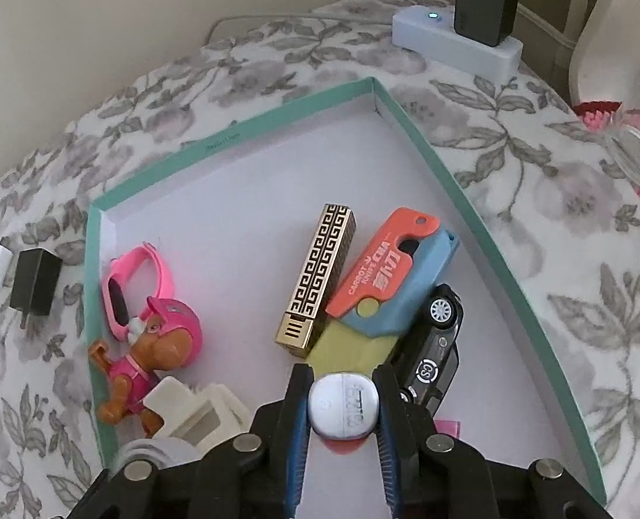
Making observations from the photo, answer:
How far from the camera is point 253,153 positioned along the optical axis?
24.9cm

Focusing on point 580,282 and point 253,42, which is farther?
point 253,42

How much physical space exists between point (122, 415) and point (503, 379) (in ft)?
0.640

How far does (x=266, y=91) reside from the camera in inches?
11.36

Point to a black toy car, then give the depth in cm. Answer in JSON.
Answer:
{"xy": [429, 350], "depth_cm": 14.1}

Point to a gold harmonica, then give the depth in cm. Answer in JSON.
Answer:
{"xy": [317, 280], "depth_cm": 17.5}

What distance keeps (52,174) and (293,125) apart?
0.299m

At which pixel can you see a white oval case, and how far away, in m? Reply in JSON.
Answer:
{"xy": [344, 407], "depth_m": 0.094}

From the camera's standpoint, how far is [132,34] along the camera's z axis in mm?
341

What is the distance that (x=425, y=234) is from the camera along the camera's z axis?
17.0 centimetres

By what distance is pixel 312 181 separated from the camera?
22.9 centimetres

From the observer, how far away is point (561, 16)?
9.83 inches

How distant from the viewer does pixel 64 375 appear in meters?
0.209

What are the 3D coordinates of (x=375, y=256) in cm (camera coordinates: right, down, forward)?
(2.7, -0.2, 17.2)

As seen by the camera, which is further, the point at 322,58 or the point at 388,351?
the point at 322,58

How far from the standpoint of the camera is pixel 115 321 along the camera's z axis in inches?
7.54

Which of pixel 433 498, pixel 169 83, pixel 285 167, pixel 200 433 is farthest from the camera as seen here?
pixel 169 83

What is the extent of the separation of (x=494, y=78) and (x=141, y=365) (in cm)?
32.3

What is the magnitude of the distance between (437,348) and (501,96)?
0.714ft

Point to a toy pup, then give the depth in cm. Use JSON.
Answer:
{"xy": [151, 359], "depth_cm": 16.1}

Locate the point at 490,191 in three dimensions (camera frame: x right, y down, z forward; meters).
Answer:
(0.106, -0.044, 0.205)
